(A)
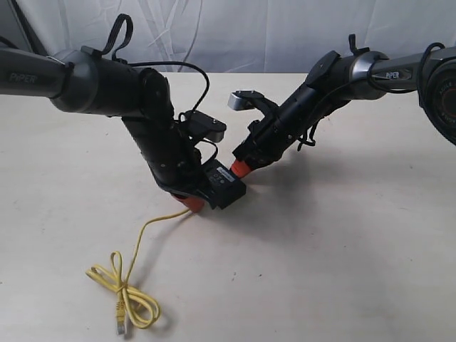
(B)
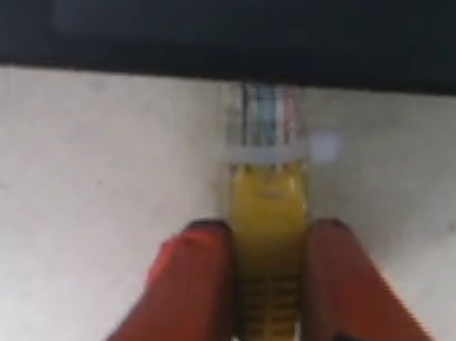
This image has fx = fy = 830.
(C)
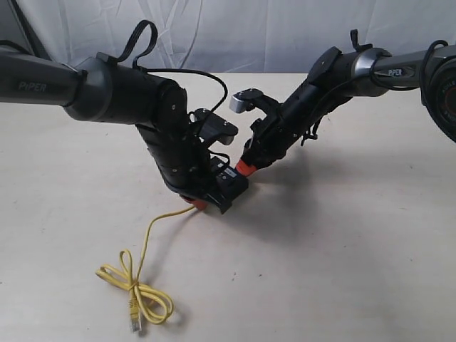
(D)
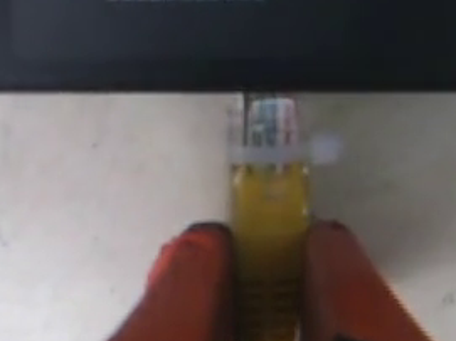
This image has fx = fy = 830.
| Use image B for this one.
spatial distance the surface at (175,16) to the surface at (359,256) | 1.5 in |
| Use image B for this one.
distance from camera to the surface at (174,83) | 5.2 in |
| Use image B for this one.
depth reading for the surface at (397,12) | 4.0 in |
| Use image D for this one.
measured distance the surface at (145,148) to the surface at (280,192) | 1.2 in |
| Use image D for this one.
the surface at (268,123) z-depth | 4.5 in |
